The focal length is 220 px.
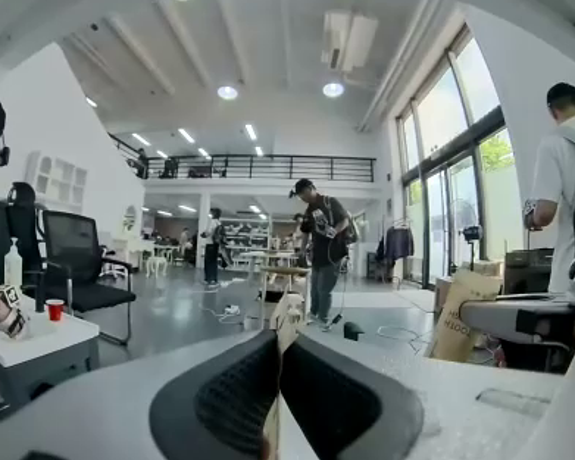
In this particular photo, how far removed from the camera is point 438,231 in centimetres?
384.9

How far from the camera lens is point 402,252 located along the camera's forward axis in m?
4.56

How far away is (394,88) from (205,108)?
5.63 metres

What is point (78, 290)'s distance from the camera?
1138mm

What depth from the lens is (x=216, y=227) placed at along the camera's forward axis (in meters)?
4.22

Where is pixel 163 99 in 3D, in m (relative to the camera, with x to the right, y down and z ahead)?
(-4.211, -4.443, 6.243)

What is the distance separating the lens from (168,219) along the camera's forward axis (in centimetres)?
651.2

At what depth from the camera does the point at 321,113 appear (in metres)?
6.26

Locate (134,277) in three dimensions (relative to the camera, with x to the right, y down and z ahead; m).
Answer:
(-3.024, 0.974, 3.865)

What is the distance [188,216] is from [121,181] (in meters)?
2.67

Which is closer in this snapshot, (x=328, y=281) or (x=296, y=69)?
(x=328, y=281)

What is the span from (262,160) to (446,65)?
5129mm

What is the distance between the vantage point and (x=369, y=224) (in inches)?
252.74

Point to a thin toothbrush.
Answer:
[283,329]

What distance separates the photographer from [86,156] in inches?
112.19

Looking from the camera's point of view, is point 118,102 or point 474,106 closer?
point 474,106

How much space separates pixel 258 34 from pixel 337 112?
3194 millimetres

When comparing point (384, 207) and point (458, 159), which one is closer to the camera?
point (458, 159)
